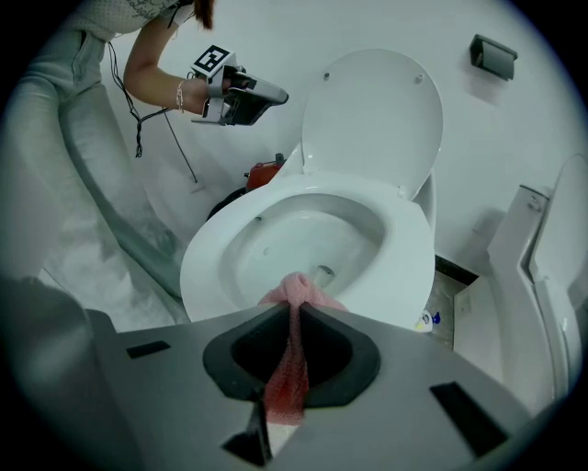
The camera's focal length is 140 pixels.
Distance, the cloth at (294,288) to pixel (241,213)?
18.6 cm

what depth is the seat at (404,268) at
14.3 cm

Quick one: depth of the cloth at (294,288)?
11.0 cm

